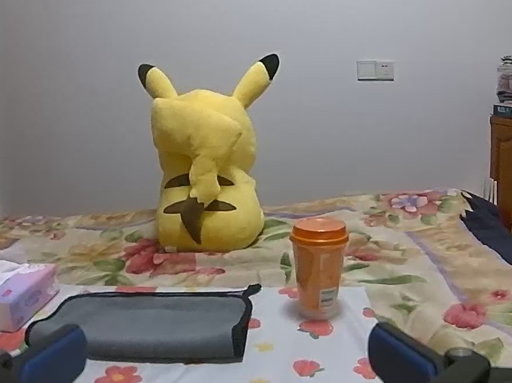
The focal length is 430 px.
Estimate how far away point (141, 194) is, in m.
1.999
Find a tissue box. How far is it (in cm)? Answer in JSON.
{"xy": [4, 307], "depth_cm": 56.7}
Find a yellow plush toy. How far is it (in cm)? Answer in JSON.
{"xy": [203, 130], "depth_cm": 85.5}
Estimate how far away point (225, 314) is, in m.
0.606
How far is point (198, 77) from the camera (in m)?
1.823
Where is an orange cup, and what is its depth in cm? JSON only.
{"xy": [319, 240], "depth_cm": 55.6}
